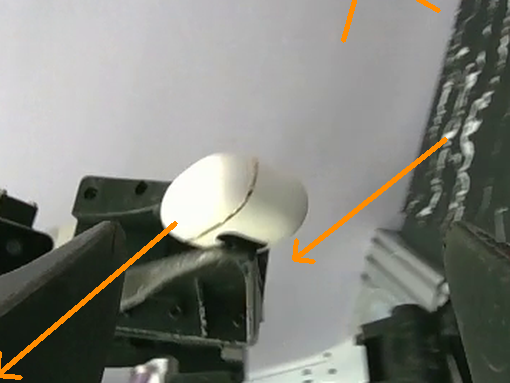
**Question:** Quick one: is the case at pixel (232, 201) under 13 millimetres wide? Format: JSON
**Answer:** {"estimate": false}

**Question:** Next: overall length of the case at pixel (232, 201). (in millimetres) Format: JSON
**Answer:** {"estimate_mm": 55}

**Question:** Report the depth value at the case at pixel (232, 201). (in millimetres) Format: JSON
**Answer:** {"estimate_mm": 184}

